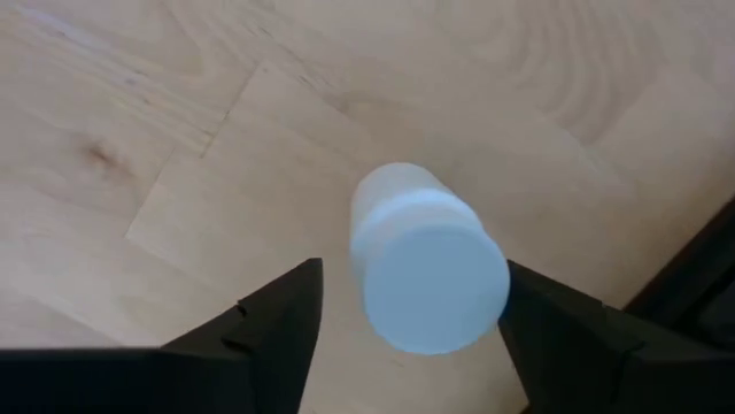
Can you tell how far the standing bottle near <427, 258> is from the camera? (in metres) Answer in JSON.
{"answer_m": 0.080}
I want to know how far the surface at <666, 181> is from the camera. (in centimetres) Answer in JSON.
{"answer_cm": 15.7}
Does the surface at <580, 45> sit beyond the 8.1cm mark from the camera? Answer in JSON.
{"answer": true}
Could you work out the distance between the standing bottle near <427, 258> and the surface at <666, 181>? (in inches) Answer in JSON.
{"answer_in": 5.5}
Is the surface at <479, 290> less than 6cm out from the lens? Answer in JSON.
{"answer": false}
